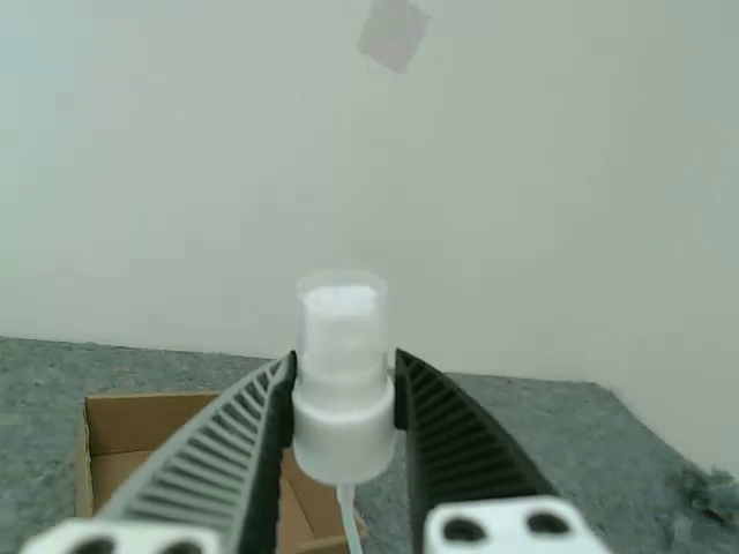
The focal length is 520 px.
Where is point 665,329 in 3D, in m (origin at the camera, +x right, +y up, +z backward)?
(0.473, -0.074, -0.832)

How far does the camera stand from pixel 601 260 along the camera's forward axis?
0.75 metres

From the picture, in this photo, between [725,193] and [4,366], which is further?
[725,193]

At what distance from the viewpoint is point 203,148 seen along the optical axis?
0.52m

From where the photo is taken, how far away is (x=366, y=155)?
57.6 cm

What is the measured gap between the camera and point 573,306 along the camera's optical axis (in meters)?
0.78

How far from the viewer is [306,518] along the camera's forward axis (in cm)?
43.4

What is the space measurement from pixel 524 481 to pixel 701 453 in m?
0.90

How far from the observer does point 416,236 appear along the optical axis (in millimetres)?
647

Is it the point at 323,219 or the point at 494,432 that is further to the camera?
the point at 323,219

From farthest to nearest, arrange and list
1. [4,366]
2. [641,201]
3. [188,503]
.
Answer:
[641,201]
[4,366]
[188,503]

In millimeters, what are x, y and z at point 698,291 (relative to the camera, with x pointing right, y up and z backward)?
(512, -13, -812)

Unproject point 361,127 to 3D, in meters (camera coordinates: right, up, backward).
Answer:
(-0.007, 0.167, -0.560)

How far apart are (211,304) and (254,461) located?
541 millimetres

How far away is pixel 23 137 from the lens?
474 millimetres

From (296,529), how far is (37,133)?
417mm

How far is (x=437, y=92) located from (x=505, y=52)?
84 mm

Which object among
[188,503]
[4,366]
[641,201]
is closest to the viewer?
[188,503]

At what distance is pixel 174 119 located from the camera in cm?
50.1

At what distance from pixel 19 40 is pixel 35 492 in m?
0.37

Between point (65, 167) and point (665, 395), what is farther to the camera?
point (665, 395)

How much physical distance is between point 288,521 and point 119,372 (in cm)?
24.0

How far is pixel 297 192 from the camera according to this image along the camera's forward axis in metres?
0.57
